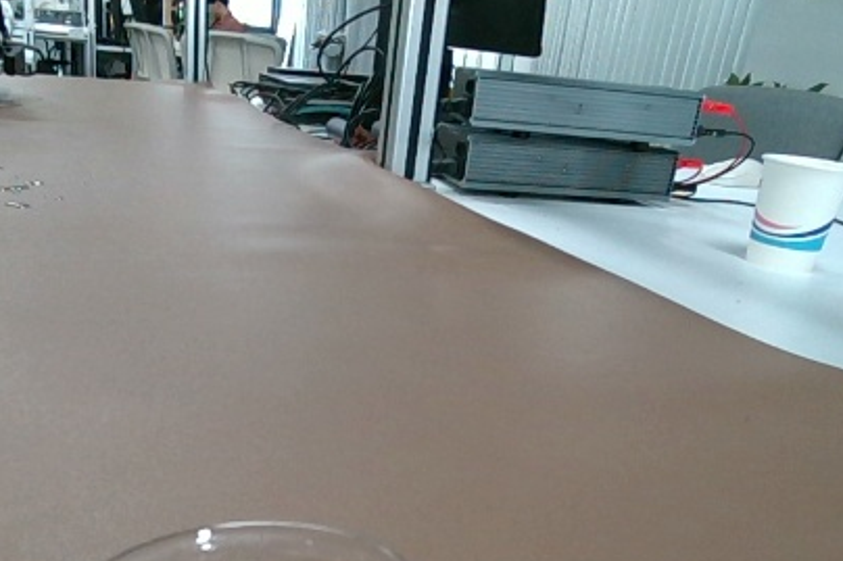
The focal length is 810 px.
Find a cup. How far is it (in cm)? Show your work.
Position in the image: (800, 194)
Edges: (792, 269), (810, 158)
Apparent span = sqrt((810 - 792)^2 + (269 - 158)^2) = 112 px
Physical span: about 8.6 cm
Distance = focal length * physical span / apparent span = 810 * 8.6 / 112 = 62.2 cm
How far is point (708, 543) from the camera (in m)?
0.244
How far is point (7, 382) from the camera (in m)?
0.305
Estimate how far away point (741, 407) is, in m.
0.345
